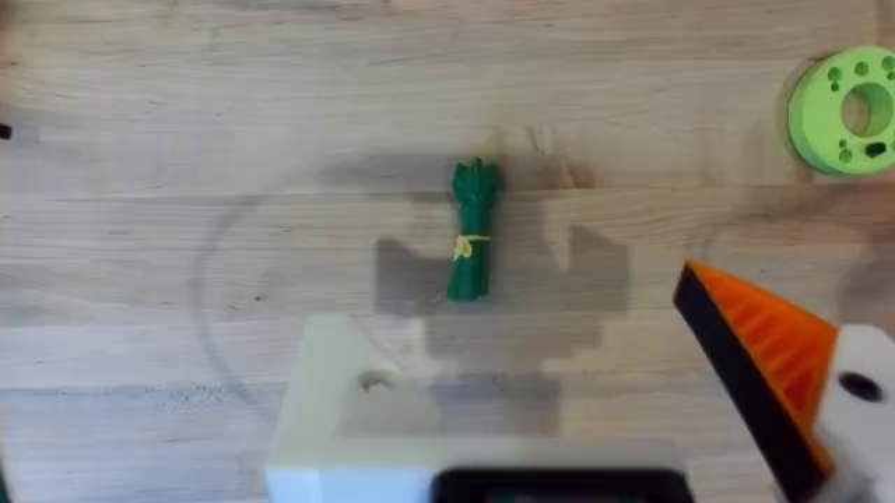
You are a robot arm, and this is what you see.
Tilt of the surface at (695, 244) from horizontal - 0°
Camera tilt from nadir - 5°
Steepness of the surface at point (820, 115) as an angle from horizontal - 4°
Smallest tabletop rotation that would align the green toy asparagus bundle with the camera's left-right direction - 87°
